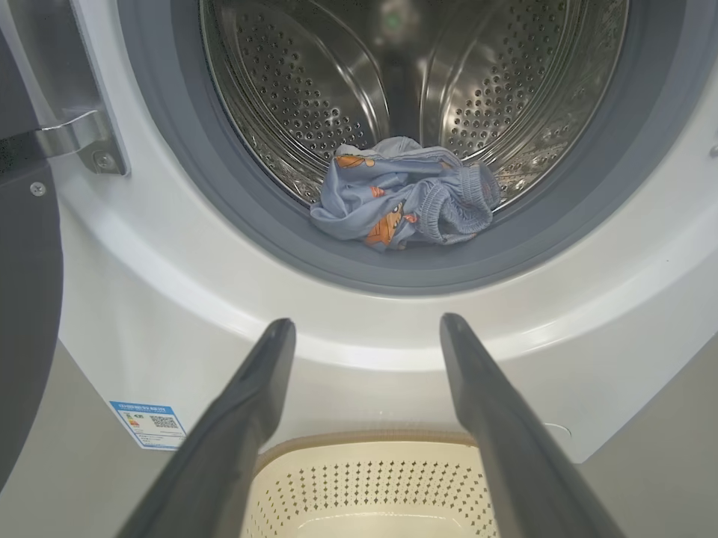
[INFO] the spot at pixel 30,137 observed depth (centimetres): 17.2
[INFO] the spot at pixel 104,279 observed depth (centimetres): 25.8
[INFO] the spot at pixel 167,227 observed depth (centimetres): 24.7
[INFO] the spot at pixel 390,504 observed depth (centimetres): 40.9
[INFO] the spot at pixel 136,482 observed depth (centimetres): 42.7
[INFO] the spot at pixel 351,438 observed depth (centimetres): 35.3
